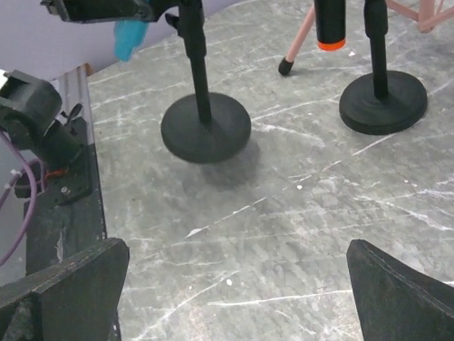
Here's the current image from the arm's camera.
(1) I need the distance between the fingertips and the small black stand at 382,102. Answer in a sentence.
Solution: It's 41.3 cm.
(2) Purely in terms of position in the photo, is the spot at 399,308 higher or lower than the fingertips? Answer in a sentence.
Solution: The spot at 399,308 is lower in the photo.
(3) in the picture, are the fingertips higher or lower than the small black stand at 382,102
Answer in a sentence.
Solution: In the picture, the fingertips appear lower than the small black stand at 382,102.
